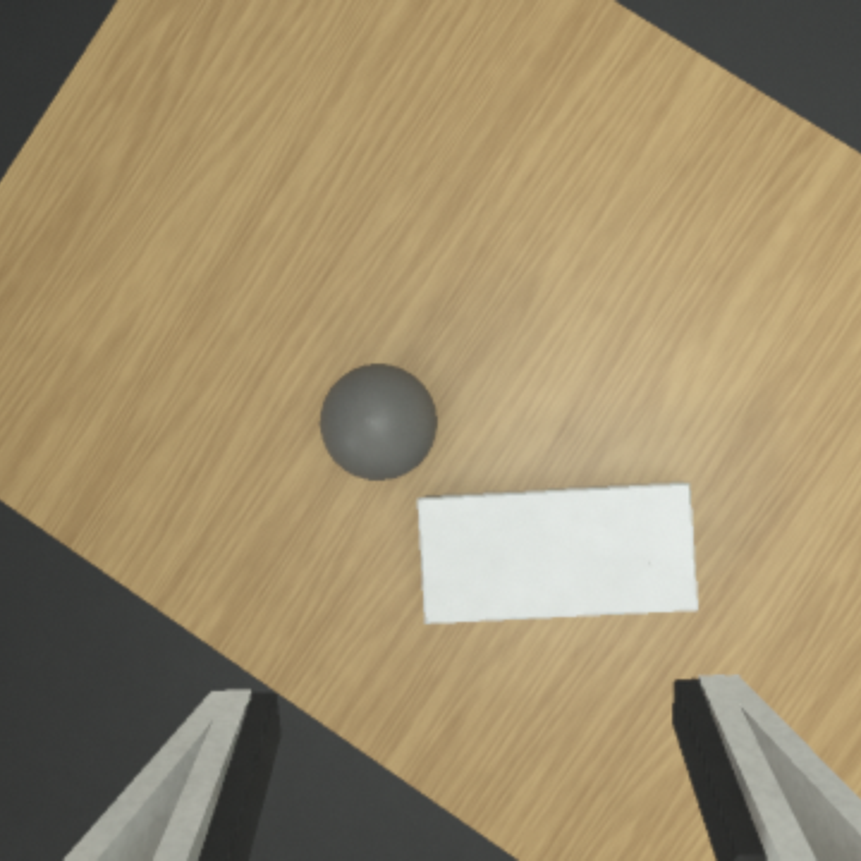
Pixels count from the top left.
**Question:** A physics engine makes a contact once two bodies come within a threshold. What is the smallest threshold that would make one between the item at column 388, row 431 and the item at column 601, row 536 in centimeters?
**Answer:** approximately 1 centimetre

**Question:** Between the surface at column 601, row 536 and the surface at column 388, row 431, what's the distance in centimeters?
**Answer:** approximately 8 centimetres

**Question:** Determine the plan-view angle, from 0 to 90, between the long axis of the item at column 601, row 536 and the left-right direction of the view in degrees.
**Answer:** approximately 3 degrees

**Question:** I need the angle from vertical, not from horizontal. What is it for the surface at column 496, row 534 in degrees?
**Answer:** approximately 90 degrees

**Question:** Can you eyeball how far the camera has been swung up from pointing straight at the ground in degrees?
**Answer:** approximately 7 degrees

